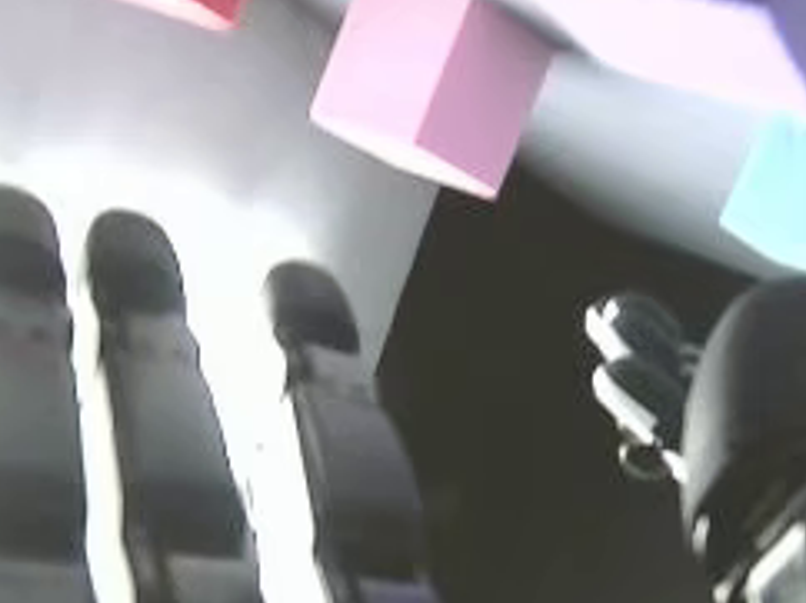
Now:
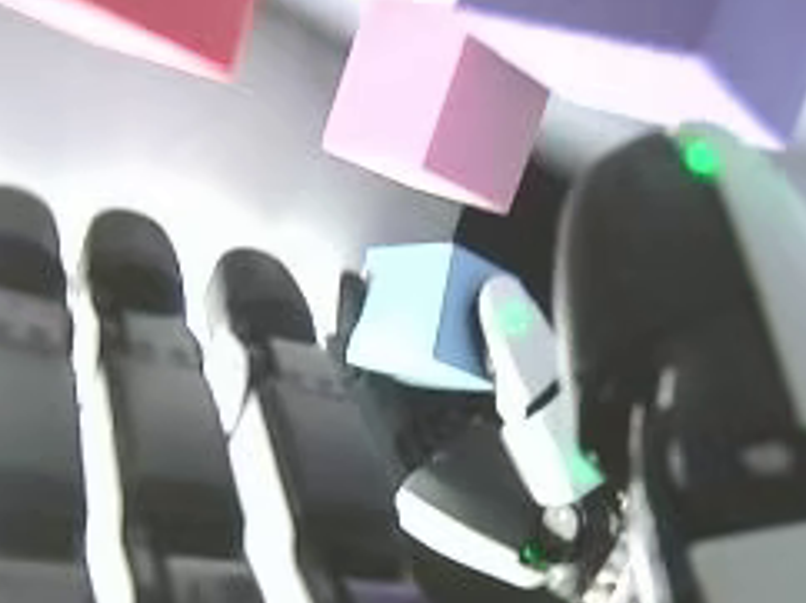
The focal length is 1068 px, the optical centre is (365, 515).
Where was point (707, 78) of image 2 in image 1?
[767, 36]
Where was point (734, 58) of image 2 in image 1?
[794, 19]
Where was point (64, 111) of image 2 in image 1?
[44, 65]
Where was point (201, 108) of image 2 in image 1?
[184, 72]
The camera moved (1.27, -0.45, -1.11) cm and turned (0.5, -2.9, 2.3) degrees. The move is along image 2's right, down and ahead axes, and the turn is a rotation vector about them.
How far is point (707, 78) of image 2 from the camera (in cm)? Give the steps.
Match in image 1: (767, 36)
Lens distortion: too large to triangulate
Depth ≈ 18.2 cm
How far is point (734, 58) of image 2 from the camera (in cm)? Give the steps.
Match in image 1: (794, 19)
Lens distortion: too large to triangulate
Depth ≈ 18.3 cm
